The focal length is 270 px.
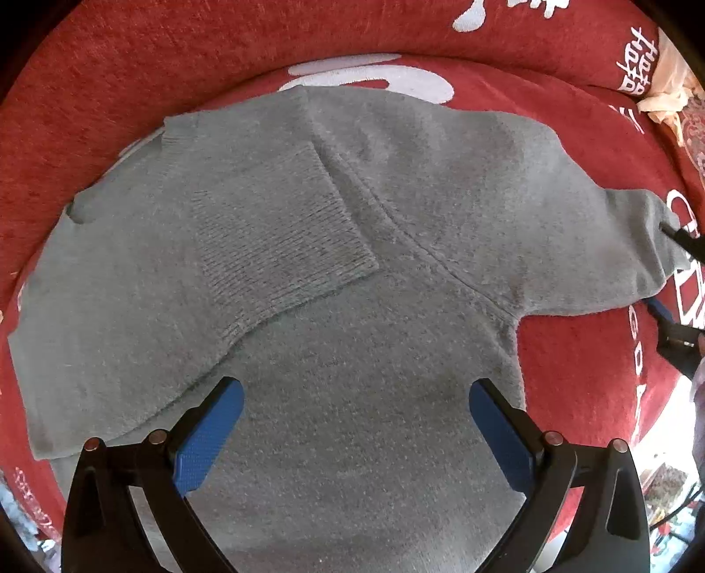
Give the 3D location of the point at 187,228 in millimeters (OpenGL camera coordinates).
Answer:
(-105, 44, -145)

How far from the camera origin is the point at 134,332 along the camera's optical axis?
0.395ft

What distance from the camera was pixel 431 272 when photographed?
0.435 ft

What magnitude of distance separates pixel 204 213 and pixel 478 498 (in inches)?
9.05

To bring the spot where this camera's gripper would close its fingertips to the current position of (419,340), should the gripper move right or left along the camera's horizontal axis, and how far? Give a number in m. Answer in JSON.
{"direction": "right", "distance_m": 0.032}

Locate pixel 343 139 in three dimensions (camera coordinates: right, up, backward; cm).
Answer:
(-0.6, 10.5, -15.8)

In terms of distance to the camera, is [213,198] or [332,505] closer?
[332,505]

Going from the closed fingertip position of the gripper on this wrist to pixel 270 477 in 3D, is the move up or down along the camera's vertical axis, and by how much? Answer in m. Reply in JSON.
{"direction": "down", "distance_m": 0.053}

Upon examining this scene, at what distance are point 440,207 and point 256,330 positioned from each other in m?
0.12

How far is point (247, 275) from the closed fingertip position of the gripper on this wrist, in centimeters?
7.2

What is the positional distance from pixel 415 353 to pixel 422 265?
4.4 cm

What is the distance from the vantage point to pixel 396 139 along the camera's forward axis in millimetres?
157

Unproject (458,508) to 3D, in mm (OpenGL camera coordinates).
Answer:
(54, -107, -100)

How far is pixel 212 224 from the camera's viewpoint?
0.15 metres

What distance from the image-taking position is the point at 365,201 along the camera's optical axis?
14.3 cm

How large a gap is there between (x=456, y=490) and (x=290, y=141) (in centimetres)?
23.2

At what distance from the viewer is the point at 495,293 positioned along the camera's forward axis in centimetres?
12.7

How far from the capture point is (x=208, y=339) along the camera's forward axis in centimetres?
12.4

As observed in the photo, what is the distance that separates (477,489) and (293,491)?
0.09 metres

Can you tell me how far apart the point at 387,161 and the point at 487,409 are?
145mm

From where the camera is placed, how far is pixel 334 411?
0.383 ft

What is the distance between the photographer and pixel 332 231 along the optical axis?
0.14m

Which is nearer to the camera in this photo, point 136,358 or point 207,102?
point 136,358

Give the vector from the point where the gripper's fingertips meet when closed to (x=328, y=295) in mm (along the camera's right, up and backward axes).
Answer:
(-11, 36, 0)
